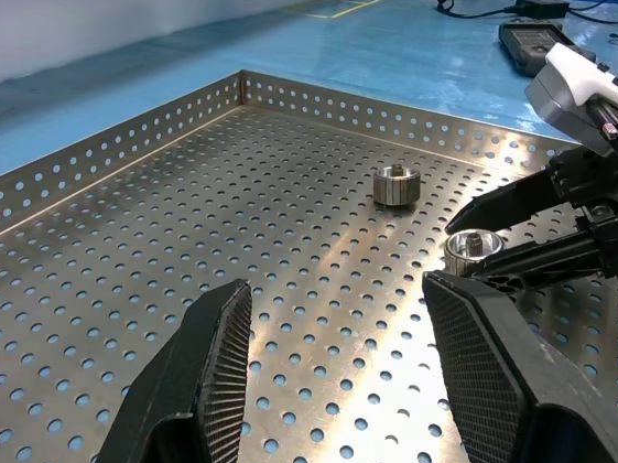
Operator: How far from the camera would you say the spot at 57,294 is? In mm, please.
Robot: 259 mm, roughly.
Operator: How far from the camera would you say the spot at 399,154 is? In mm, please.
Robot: 411 mm, roughly.
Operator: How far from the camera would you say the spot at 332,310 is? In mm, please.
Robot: 255 mm, roughly.
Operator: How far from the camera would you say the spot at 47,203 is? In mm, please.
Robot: 326 mm, roughly.
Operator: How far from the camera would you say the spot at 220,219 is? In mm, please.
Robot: 324 mm, roughly.
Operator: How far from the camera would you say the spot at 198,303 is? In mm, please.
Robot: 88 mm, roughly.
